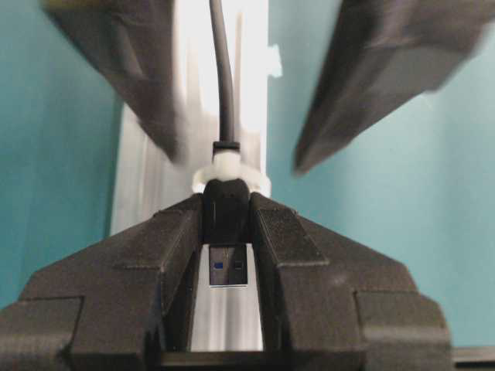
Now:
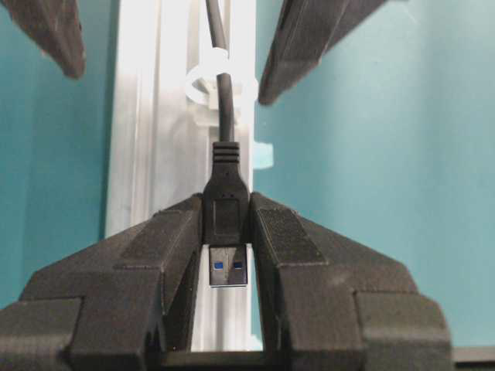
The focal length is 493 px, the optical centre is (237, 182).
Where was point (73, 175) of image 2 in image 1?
hidden
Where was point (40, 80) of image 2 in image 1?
[36, 167]
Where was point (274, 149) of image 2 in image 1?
hidden
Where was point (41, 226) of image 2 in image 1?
hidden
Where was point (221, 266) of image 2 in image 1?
moved
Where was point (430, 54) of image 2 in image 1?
[449, 141]
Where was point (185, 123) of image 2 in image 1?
hidden
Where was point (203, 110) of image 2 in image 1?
hidden
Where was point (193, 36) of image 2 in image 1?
[200, 124]
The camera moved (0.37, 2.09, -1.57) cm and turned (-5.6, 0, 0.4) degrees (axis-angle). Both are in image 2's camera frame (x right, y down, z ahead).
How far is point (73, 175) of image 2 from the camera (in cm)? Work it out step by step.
In image 1: hidden, so can't triangulate
Depth by eye ≈ 22.9 cm
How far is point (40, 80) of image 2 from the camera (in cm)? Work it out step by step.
In image 1: (36, 167)
Lens distortion: small
Corrected for the turn = (36, 167) rotated by (5.6, 0, -0.4) degrees = (34, 120)
Shift in y = 120 - 80 = 40 px
Pixels from centre = 120 - 182 = -62 px
Depth = (focal length * move down - pixels from centre * move ahead) / shift = (493 * 2.09 - (-62) * (-1.57)) / 40 = (1030.37 - 97.34) / 40 = 933.03 / 40 = 23.3 cm
